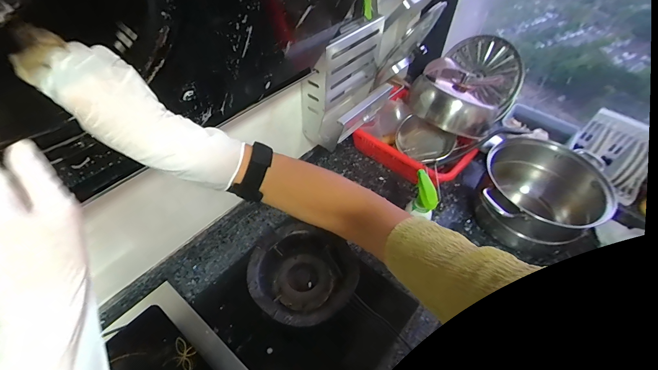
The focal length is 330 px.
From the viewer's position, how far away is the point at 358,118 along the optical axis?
918 millimetres

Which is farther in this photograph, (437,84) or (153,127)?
(437,84)

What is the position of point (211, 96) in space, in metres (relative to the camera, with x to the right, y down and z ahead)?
(-0.175, -0.132, 0.494)

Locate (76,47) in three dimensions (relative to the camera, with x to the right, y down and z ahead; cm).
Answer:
(-24.2, -13.1, 31.7)

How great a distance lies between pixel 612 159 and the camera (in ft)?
3.59

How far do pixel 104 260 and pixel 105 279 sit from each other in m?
0.04

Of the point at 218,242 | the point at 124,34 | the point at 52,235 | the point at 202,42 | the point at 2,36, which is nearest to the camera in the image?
the point at 52,235

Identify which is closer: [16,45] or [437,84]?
[16,45]

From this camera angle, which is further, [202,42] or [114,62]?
[202,42]

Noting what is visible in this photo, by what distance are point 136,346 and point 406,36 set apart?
0.94 meters

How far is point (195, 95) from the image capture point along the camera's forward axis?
464 mm

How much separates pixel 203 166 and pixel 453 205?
82.7cm

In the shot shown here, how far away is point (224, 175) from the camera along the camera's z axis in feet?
1.18

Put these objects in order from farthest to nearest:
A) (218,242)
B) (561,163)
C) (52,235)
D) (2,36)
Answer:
(561,163), (218,242), (2,36), (52,235)

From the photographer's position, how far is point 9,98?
31.5cm

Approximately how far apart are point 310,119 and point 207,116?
1.256ft

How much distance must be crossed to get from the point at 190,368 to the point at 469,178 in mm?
1065

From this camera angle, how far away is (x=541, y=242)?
0.84m

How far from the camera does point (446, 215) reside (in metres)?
0.98

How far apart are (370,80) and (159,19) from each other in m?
0.71

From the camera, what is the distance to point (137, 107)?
322mm

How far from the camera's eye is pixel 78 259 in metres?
0.24

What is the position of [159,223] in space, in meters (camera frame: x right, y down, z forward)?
(-0.414, 0.093, 0.805)
